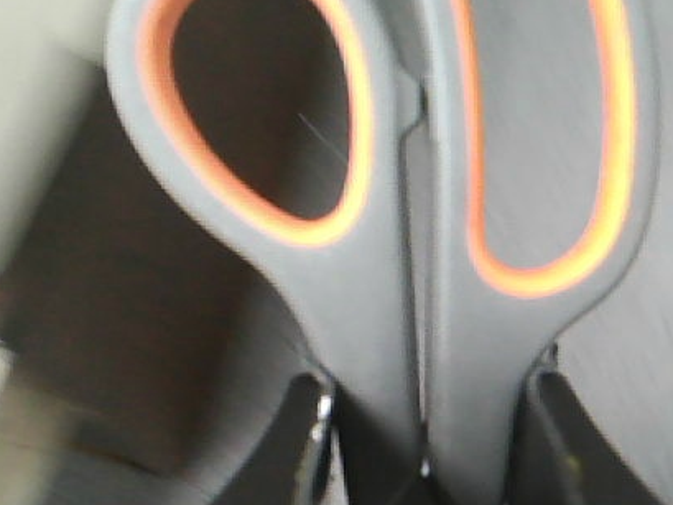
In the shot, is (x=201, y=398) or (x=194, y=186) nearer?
(x=194, y=186)

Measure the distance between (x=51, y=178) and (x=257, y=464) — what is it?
0.530ft

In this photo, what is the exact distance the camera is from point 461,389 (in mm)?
106

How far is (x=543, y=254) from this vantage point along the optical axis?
40.7 centimetres

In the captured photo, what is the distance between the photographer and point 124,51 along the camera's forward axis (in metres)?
0.102

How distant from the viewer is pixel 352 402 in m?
0.105

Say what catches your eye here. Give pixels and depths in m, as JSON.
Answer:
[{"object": "scissors", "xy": [397, 216], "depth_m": 0.103}]

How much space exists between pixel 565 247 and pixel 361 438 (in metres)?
0.328

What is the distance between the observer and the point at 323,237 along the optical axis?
0.103 metres

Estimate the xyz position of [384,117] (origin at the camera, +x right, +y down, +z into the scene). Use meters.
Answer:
(0.006, -0.017, 0.101)

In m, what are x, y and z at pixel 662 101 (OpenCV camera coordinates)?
(0.181, -0.084, 0.432)

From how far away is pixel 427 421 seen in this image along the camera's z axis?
11.0cm

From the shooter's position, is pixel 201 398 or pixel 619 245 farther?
pixel 201 398

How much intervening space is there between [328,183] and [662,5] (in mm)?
227

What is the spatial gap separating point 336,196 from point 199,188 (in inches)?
12.75

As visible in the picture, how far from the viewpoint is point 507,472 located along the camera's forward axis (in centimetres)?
8.6

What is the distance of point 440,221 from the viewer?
0.345 feet

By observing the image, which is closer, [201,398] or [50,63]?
[50,63]
